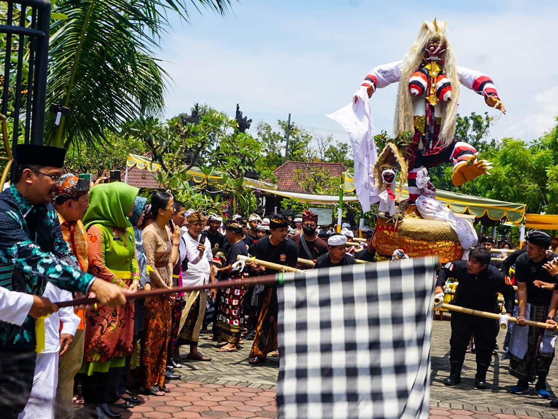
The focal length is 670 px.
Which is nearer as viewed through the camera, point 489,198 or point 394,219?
point 394,219

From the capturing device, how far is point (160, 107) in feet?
28.6

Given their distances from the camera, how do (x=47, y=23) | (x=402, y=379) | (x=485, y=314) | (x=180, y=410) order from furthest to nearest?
(x=485, y=314)
(x=180, y=410)
(x=47, y=23)
(x=402, y=379)

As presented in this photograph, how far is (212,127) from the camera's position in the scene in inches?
353

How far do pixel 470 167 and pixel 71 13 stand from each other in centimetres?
488

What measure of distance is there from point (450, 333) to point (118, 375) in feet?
27.0

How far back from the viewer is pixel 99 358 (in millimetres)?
5312

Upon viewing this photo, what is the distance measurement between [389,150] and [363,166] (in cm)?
36

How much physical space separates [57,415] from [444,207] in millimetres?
6026

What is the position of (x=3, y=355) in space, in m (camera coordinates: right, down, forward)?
(-1.49, 0.79, 3.62)

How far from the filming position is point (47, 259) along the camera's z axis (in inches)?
137

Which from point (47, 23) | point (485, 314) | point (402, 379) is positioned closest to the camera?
point (402, 379)

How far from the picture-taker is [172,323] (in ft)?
23.4

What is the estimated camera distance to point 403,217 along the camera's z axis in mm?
8180

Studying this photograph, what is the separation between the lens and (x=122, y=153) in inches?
1192

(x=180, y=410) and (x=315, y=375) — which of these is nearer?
(x=315, y=375)

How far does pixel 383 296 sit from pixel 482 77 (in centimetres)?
618

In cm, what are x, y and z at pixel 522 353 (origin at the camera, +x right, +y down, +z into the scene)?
(284, 168, 781)

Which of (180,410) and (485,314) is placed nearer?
(180,410)

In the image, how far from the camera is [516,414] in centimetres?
655

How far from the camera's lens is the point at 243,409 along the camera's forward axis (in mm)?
6008

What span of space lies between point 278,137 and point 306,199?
90.0 feet

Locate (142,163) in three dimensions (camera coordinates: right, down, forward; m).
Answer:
(-2.32, -0.79, 11.39)
